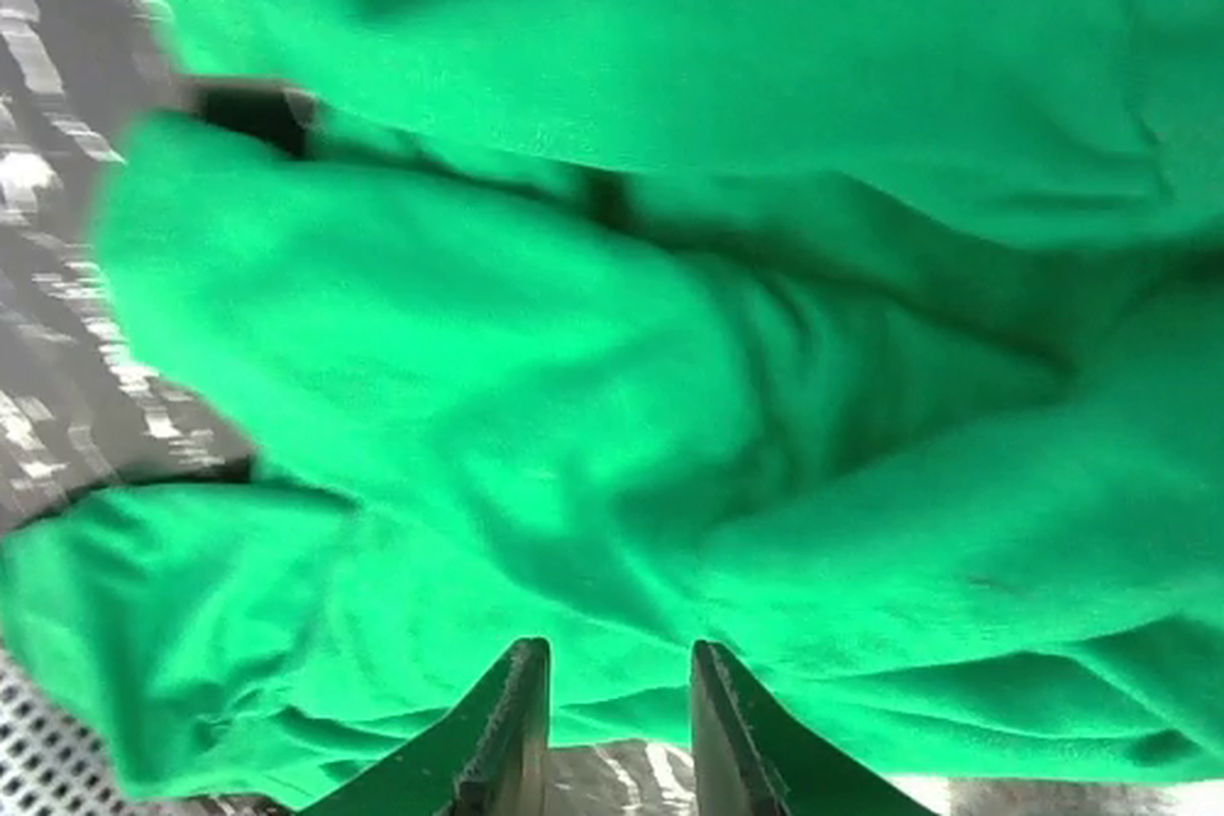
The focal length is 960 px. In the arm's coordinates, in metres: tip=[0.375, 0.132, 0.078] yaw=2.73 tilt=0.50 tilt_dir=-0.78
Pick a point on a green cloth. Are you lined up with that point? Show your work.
Green cloth: pixel (892, 316)
Where the gripper would land: (704, 529)
Gap right in the image ≈ 0.023 m
Gap up in the image ≈ 0.037 m
Image right, in the arm's axes = (cos(yaw), sin(yaw)) = (cos(2.73), sin(2.73)) = (-0.916, 0.400)
Image up, in the arm's axes = (-sin(yaw), cos(yaw)) = (-0.400, -0.916)
Move = gap right × image right + gap up × image up = 0.023 × (-0.916, 0.400) + 0.037 × (-0.400, -0.916) = (-0.036, -0.025) m
Target = tip + move = (0.375, 0.132) + (-0.036, -0.025) = (0.339, 0.107) m
Length of the move = √((-0.036)² + (-0.025)²) = 0.044 m
Lined up (within 0.02 m)? 0.044 ≥ 0.02, so no
